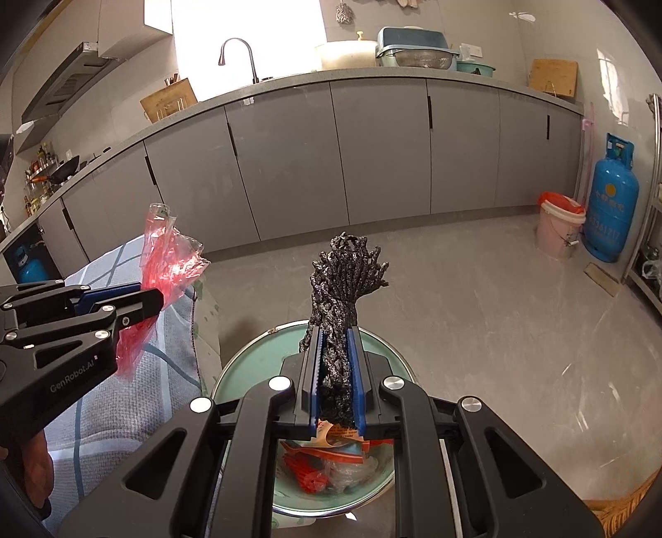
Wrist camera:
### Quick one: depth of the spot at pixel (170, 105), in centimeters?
103.3 centimeters

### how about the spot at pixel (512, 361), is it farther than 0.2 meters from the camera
yes

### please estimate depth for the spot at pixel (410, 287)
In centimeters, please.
91.0 centimeters

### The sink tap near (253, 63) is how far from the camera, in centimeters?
101.0 centimeters

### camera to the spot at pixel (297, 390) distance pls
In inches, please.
3.0 inches

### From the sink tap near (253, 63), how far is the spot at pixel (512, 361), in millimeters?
1763 millimeters

